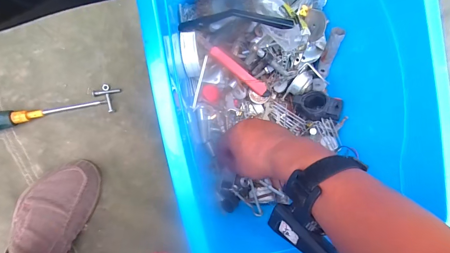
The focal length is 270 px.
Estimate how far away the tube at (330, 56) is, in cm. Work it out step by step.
Edge pixels: (340, 28), (321, 76)
Actual size ≈ 7.8 cm
Apparent size = sqrt((340 - 321)^2 + (76 - 28)^2) = 52 px
Depth = focal length * actual size / apparent size = 270 * 7.8 / 52 = 40.5 cm
